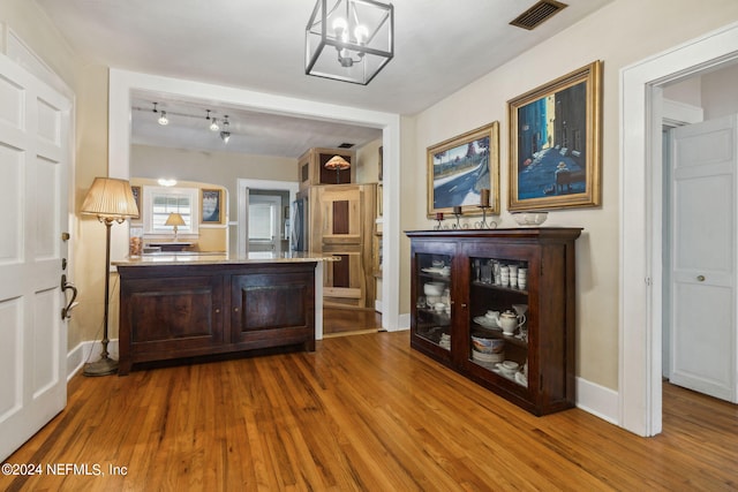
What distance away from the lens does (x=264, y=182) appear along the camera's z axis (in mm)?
6711

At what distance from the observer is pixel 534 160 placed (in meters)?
2.73

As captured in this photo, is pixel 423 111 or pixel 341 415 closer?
pixel 341 415

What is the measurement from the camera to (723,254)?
2471 millimetres

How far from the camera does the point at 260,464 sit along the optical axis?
1.75 metres

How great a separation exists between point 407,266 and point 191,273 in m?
2.39

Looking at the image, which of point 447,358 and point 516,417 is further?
point 447,358

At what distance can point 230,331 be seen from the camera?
10.4ft

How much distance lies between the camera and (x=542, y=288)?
89.7 inches

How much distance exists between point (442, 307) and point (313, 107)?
2.47m

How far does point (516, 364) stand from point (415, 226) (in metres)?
2.18

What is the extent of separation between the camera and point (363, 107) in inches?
161

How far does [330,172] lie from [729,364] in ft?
16.7

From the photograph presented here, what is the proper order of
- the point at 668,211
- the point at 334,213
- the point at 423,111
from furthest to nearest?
the point at 334,213 → the point at 423,111 → the point at 668,211

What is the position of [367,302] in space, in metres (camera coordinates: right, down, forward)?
(-0.03, 0.87, 5.57)

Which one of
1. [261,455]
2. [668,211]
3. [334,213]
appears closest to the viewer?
[261,455]

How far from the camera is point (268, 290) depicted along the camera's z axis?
130 inches

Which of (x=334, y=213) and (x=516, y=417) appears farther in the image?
(x=334, y=213)

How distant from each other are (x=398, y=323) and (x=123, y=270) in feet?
9.31

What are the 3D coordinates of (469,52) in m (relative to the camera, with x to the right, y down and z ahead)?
(0.80, -1.53, 2.86)

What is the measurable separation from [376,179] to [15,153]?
4.22 m

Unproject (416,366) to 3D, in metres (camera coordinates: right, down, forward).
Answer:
(0.41, 1.05, 3.12)

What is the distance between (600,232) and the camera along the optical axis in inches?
90.5
